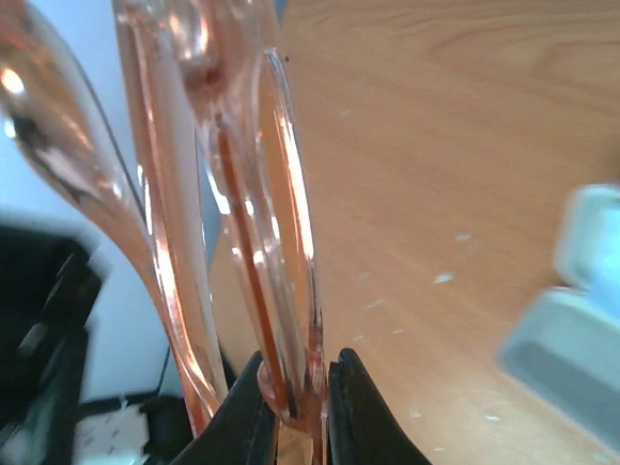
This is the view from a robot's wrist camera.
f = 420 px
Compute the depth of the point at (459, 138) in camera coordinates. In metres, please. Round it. 0.35 m
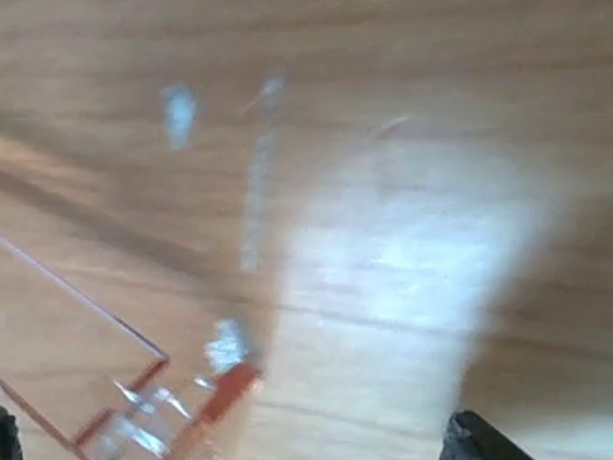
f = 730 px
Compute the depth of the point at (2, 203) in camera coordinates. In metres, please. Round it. 0.11 m
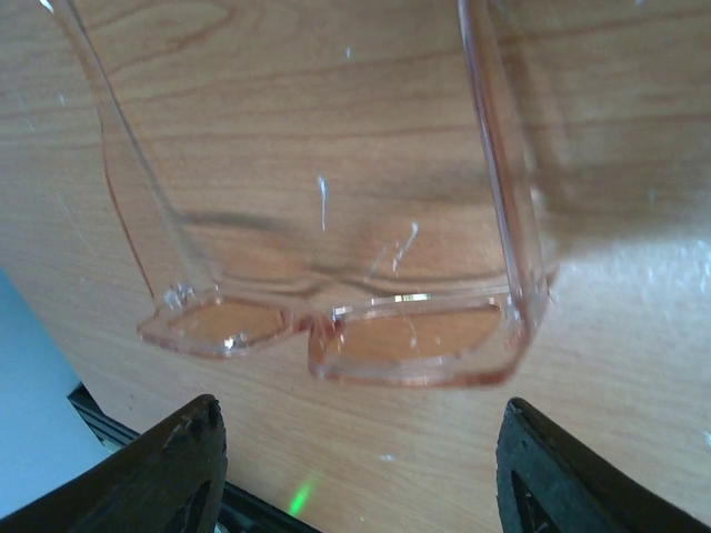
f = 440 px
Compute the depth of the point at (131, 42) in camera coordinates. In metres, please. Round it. 0.14 m
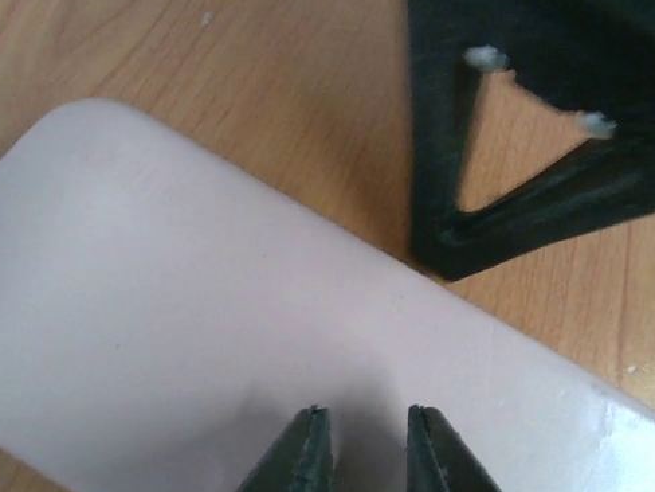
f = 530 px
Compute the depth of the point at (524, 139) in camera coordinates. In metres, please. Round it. 0.16 m
